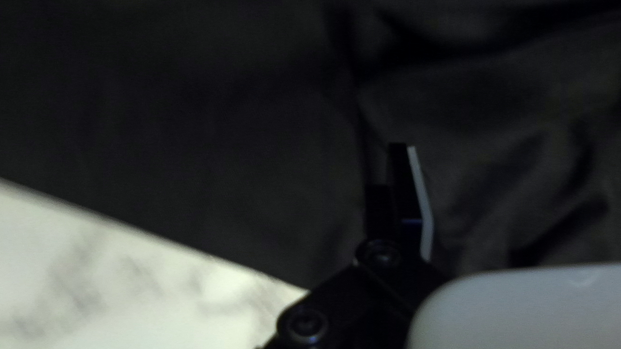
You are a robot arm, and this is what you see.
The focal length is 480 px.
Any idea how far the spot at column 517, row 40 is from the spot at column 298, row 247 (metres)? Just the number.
0.140
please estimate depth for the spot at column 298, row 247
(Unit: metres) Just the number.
0.245
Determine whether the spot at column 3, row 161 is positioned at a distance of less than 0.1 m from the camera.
no
